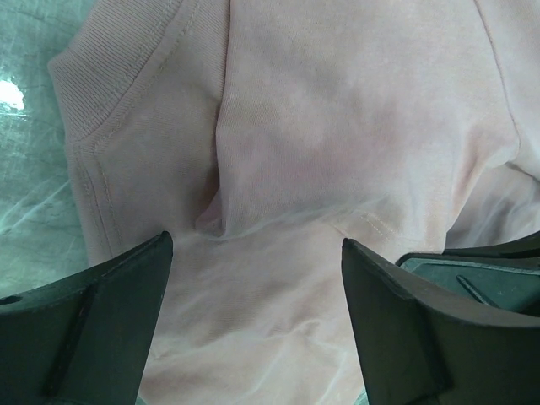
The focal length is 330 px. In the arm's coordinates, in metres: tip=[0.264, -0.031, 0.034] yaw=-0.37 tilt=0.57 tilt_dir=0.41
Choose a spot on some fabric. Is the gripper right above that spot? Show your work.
Fabric: at (259, 130)
Going straight down, the gripper lands at: (248, 233)
Error right in the picture ≈ 0.009 m
Error up in the picture ≈ 0.046 m
Picture right, in the arm's axes = (cos(yaw), sin(yaw)) = (cos(-0.37), sin(-0.37)) = (0.932, -0.362)
Picture up, in the arm's axes = (-sin(yaw), cos(yaw)) = (0.362, 0.932)
Move = error right × picture right + error up × picture up = 0.009 × (0.932, -0.362) + 0.046 × (0.362, 0.932) = (0.025, 0.040) m
Target = tip + move = (0.264, -0.031) + (0.025, 0.040) = (0.289, 0.009) m
Distance to move = √(0.025² + 0.040²) = 0.047 m
Lined up (within 0.02 m)? 0.047 ≥ 0.02, so no
